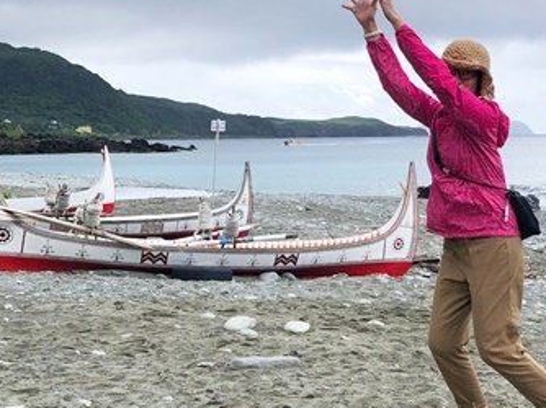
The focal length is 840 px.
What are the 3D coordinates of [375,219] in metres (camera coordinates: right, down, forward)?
(3.78, 0.58, 31.06)

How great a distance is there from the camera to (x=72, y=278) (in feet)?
44.7

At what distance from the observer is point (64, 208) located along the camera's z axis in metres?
18.6

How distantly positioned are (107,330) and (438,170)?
571 centimetres

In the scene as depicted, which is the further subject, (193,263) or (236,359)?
(193,263)

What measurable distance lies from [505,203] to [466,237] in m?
0.29

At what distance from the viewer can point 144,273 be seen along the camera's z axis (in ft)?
47.5

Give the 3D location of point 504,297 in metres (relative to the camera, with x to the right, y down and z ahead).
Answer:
(1.25, 0.51, 4.51)

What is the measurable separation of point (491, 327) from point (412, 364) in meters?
3.69

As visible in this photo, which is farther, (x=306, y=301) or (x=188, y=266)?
(x=188, y=266)

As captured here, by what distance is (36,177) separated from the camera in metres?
65.9

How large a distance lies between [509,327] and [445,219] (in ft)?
2.23

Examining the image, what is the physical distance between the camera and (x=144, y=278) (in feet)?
46.2

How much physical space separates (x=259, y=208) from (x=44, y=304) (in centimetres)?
2312

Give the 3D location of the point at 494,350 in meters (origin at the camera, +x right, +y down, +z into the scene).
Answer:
(1.20, 0.80, 4.54)

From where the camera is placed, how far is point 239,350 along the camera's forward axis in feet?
27.9

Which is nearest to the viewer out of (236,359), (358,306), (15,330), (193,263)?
(236,359)

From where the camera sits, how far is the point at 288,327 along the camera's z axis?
9554 millimetres

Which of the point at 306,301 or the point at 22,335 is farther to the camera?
the point at 306,301

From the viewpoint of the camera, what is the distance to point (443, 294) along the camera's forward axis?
4.82 metres

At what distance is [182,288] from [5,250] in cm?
322

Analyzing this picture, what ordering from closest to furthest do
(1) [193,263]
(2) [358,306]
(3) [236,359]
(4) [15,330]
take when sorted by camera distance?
(3) [236,359] → (4) [15,330] → (2) [358,306] → (1) [193,263]

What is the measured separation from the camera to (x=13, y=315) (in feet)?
33.6
